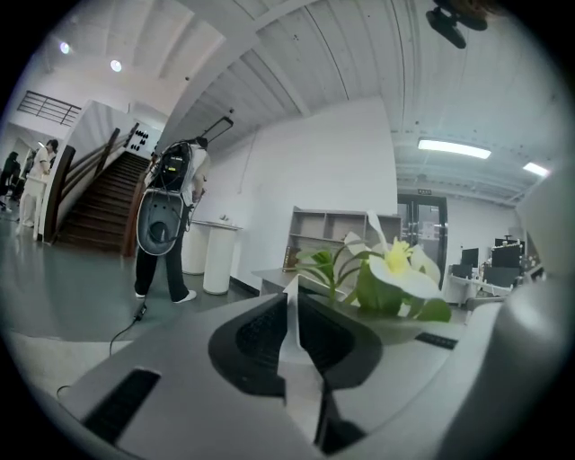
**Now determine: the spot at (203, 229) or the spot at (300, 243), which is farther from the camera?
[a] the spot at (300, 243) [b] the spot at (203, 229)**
b

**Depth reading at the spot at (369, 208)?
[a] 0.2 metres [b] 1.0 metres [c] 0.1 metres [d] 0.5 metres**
b

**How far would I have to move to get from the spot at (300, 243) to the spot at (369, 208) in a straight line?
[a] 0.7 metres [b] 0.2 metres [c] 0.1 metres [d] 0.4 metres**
a

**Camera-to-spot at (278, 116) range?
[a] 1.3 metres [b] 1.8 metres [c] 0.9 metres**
b

